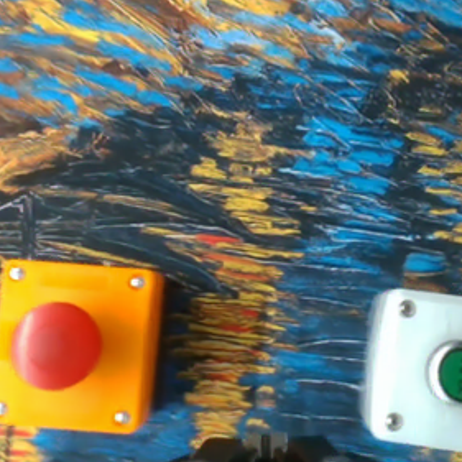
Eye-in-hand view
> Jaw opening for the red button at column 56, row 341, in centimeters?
Approx. 3.9cm
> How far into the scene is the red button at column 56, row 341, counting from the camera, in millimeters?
Approx. 333mm
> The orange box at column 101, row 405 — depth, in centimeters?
Approx. 35.2cm
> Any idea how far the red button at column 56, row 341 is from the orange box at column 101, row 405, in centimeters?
Approx. 4.1cm
